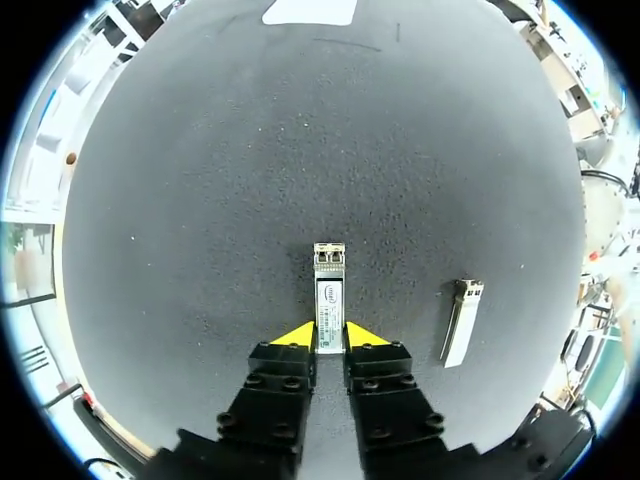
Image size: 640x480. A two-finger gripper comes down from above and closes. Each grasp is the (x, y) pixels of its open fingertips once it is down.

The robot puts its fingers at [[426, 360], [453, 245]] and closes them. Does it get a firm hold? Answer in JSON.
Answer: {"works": false, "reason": "slips"}

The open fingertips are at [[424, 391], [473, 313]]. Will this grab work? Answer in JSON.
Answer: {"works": false, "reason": "slips"}

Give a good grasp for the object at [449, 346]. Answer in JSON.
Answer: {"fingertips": [[435, 327], [477, 321]]}

